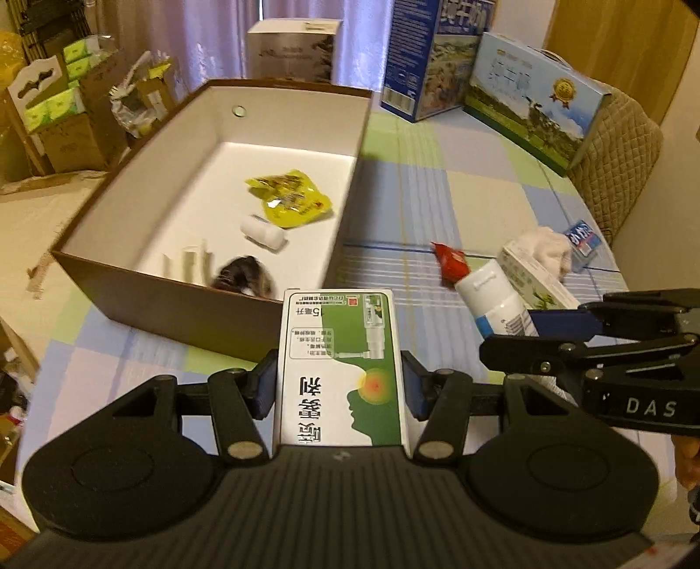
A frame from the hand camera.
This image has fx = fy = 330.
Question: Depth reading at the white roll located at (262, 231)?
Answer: 13.6 inches.

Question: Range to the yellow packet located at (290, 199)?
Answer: 15.3 inches.

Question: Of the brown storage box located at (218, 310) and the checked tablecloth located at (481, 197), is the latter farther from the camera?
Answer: Yes.

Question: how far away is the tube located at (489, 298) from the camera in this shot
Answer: 5.9 inches.

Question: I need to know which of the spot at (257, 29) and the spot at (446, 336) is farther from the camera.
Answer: The spot at (257, 29).

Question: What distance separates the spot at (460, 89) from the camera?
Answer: 23.0 inches.

